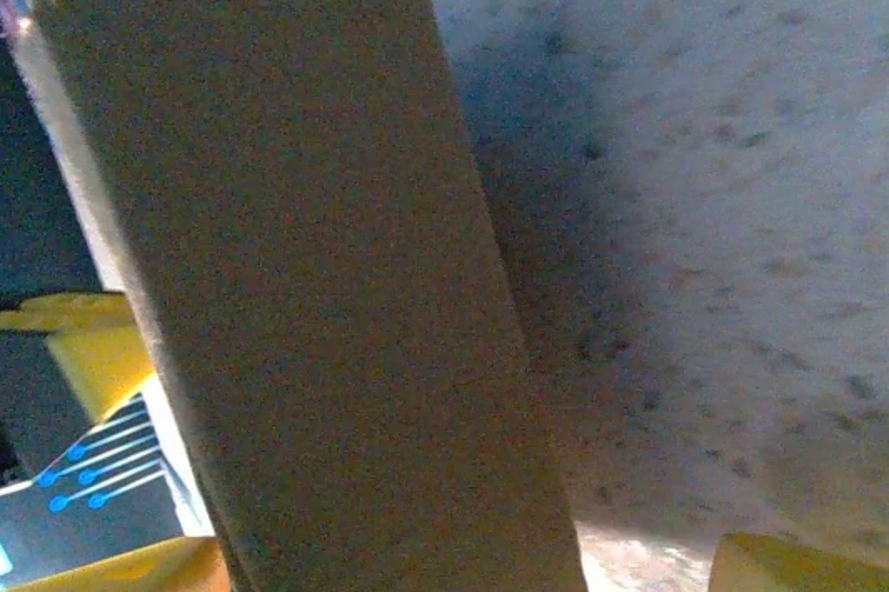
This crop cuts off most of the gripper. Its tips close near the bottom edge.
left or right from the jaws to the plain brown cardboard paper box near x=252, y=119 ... Left
